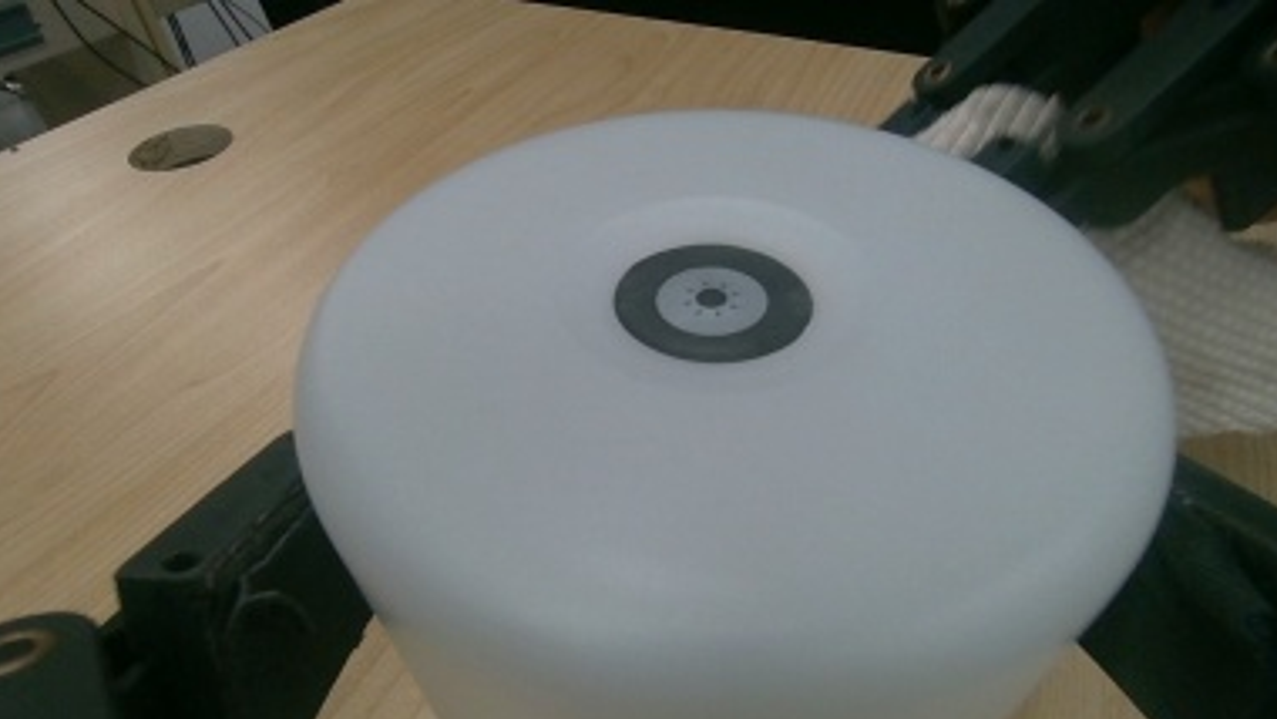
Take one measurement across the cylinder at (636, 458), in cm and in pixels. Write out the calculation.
Physical size ≈ 7.0 cm
Opposite edges: (300, 458), (1174, 458)
Apparent size = 1174 - 300 = 874 px
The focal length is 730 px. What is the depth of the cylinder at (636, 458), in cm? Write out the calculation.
Depth = focal length × physical size / apparent size = 730 × 7.0 / 874 = 5.8 cm
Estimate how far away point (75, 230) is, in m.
0.32
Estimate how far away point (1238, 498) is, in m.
0.07
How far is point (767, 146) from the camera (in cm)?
8.3
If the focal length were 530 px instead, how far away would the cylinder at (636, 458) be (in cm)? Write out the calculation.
Depth = focal length × physical size / apparent size = 530 × 7.0 / 874 = 4.2 cm
